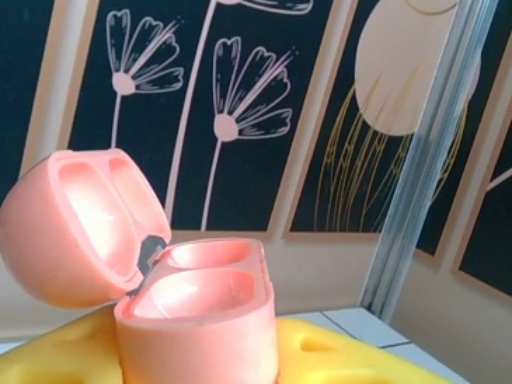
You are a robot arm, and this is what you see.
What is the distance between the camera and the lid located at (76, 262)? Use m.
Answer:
0.074m
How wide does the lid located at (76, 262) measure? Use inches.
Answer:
0.9in
